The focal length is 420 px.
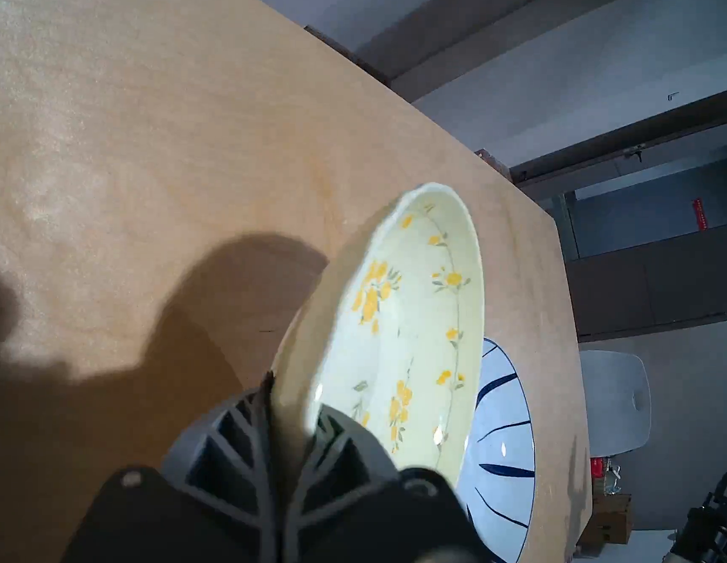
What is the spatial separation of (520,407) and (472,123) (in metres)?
2.344

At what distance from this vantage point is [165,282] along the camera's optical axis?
177 mm

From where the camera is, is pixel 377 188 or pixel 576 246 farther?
pixel 576 246

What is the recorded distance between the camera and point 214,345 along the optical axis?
0.193m

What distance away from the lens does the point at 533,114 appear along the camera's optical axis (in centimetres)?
245.7

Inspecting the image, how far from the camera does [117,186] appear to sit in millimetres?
167

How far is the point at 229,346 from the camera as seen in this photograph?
0.200 meters

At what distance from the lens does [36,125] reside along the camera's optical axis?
0.140m

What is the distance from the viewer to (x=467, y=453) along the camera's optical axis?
0.364 meters

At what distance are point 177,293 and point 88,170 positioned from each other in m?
0.068

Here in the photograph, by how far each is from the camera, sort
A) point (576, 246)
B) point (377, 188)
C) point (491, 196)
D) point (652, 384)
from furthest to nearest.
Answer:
point (576, 246) → point (652, 384) → point (491, 196) → point (377, 188)

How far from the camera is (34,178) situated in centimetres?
13.7

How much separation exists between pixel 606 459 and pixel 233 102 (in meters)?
4.258

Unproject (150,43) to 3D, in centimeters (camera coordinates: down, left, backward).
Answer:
(-12.8, 11.0, -19.2)

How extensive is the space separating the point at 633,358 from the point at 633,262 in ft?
8.191

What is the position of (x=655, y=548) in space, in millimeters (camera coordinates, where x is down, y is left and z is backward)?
(2101, -2408, -2970)

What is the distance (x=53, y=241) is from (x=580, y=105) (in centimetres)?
287.5

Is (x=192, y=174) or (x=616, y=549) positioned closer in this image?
(x=192, y=174)

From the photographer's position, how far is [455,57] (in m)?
1.986

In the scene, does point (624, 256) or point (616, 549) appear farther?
point (624, 256)

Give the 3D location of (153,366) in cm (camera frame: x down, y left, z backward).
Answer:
(3.8, 9.0, -16.6)

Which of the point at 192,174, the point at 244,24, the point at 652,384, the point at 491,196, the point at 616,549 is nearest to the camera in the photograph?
the point at 192,174

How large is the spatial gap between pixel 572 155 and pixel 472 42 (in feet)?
6.915
